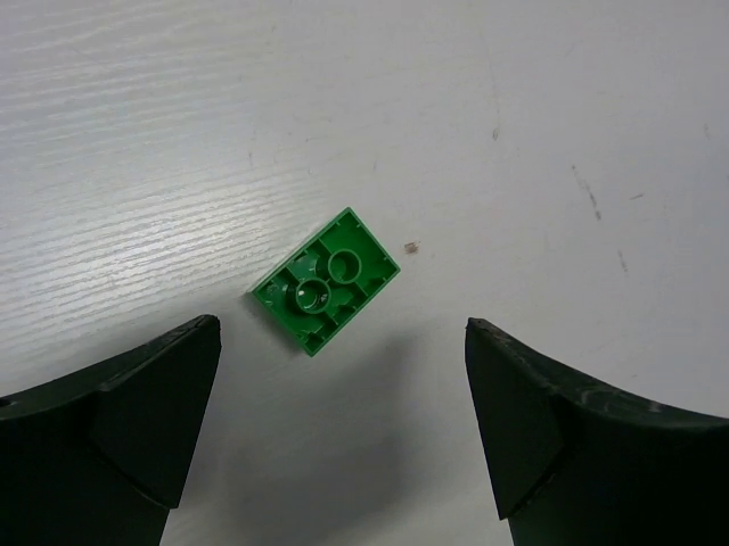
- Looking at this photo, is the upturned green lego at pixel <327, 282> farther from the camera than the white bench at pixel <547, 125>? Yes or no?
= No.
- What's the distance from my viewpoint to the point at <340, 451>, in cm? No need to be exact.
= 18
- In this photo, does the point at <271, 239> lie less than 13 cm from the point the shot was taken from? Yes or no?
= No.
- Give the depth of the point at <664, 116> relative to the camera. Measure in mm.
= 255
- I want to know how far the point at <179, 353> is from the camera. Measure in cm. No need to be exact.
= 12
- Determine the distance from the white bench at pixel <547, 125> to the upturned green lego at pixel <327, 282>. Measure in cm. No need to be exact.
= 15
